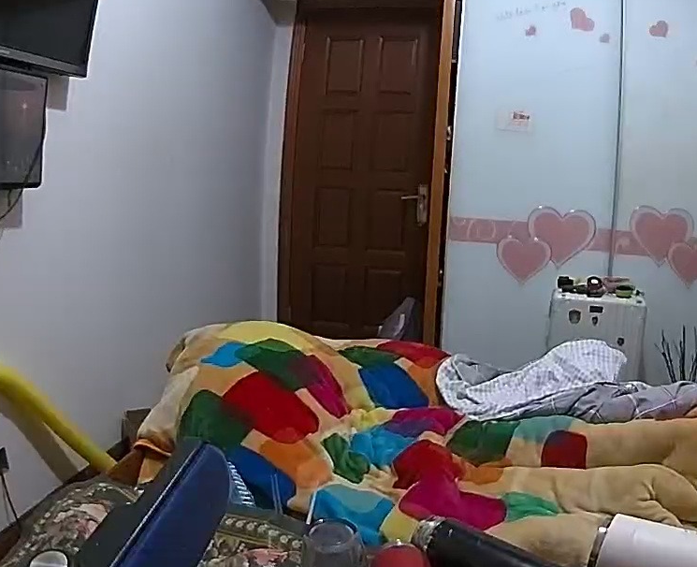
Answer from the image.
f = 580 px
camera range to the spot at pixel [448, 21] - 222.9 cm
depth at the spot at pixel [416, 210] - 296.3 cm
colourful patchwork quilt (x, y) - [374, 427]
